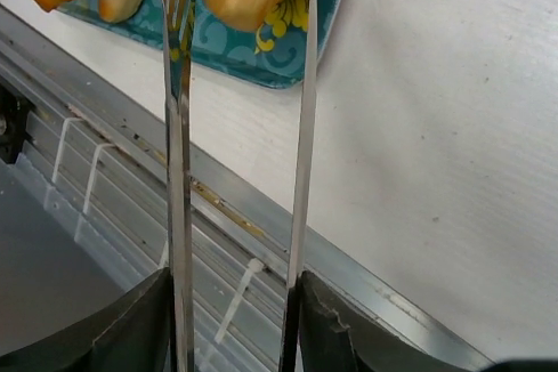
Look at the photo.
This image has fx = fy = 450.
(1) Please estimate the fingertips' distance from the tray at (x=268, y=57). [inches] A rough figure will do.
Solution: 6in
